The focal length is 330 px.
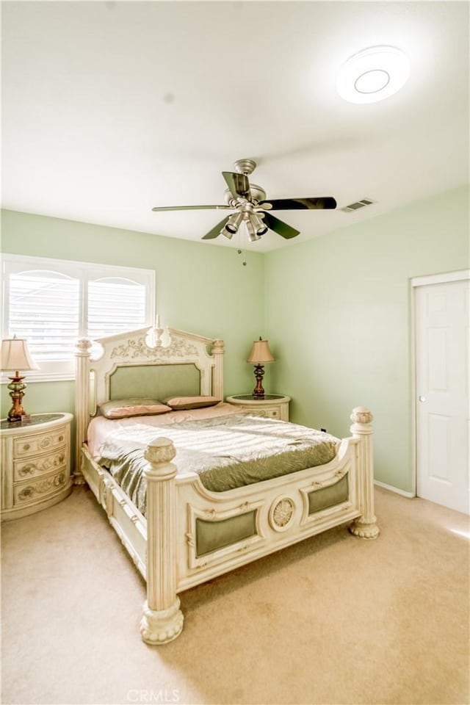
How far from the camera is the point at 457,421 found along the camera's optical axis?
9.55 feet

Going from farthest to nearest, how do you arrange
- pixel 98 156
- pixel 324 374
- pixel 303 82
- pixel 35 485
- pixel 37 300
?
pixel 324 374
pixel 37 300
pixel 35 485
pixel 98 156
pixel 303 82

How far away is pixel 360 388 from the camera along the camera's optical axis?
12.0ft

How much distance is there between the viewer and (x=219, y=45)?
1.46 meters

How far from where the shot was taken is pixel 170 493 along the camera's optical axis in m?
1.64

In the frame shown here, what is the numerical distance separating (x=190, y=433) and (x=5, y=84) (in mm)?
2444

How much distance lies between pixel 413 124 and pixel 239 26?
1235 millimetres

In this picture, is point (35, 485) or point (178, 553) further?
point (35, 485)

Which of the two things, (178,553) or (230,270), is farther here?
(230,270)

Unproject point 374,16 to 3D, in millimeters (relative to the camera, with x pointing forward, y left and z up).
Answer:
(1348, -570, 1375)

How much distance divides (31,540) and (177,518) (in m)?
1.53

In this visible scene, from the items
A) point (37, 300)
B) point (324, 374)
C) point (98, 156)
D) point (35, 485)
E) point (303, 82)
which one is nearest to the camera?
point (303, 82)

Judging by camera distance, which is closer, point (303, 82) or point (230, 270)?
point (303, 82)

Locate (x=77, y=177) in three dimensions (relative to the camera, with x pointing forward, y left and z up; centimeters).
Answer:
(264, 127, 141)

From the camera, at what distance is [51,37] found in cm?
143

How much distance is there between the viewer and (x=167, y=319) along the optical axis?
163 inches

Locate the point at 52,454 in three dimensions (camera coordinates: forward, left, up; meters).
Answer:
(2.98, 1.65, -0.92)

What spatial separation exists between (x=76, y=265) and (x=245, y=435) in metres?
2.60

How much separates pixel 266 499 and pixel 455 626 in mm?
1111

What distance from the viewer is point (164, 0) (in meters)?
1.27

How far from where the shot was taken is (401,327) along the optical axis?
327cm

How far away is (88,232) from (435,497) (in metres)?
4.45

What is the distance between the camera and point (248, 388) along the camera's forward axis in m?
4.85
